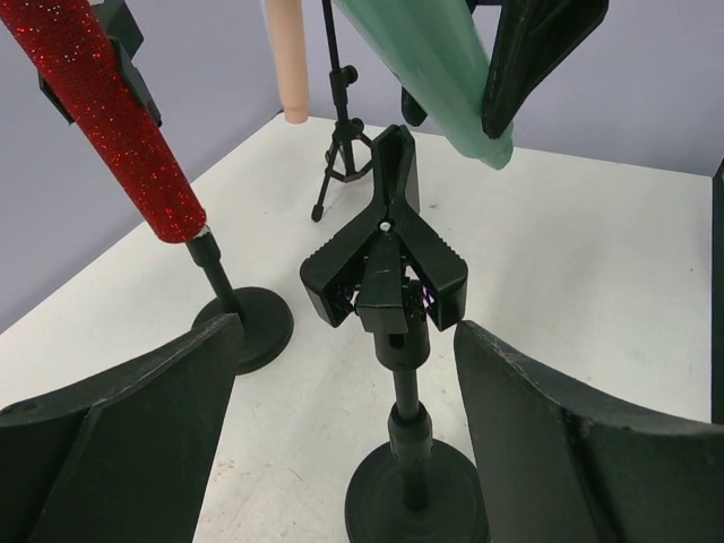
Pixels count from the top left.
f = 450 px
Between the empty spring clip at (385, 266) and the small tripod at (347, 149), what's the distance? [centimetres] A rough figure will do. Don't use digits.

forty-nine centimetres

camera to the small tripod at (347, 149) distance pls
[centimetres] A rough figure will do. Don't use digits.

sixty centimetres

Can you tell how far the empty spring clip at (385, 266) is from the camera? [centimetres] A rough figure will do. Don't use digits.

fourteen centimetres

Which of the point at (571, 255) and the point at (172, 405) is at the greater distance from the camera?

the point at (571, 255)

